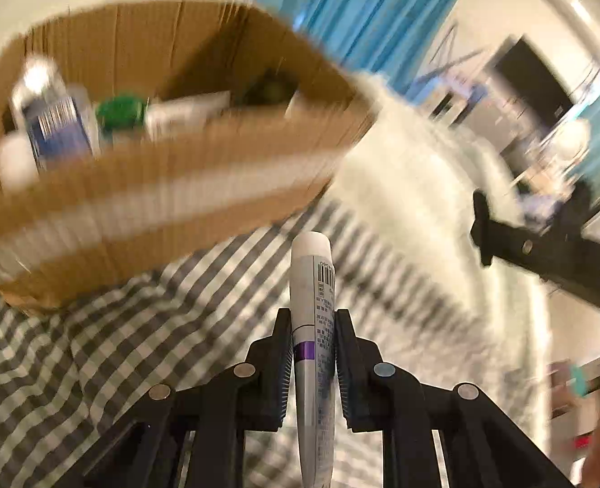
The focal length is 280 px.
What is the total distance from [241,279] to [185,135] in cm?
16.2

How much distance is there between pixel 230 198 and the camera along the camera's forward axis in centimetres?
17.9

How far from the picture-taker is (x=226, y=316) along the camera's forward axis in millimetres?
216

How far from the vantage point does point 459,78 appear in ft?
4.905

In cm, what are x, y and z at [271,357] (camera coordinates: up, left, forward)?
(-3.6, 0.9, 8.3)

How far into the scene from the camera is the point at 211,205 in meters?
0.173

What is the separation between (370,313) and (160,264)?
213 millimetres

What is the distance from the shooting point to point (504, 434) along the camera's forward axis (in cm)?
4.1

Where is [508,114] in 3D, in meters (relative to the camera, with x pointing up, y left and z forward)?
(0.983, -1.545, 1.477)

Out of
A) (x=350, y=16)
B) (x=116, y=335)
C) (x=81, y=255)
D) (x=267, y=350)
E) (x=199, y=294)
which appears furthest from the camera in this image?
(x=350, y=16)

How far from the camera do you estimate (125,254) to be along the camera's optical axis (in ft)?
0.507

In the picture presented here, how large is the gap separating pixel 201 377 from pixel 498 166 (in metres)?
0.750

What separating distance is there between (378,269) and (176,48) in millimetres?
351

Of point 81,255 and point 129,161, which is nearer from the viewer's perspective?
point 129,161

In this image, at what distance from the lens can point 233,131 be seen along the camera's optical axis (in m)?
0.120

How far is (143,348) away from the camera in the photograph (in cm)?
16.7

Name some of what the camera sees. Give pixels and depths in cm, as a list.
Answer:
- white tube (313, 293): 11.0 cm
- cardboard box (163, 191): 12.6 cm

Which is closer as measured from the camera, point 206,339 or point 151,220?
point 151,220
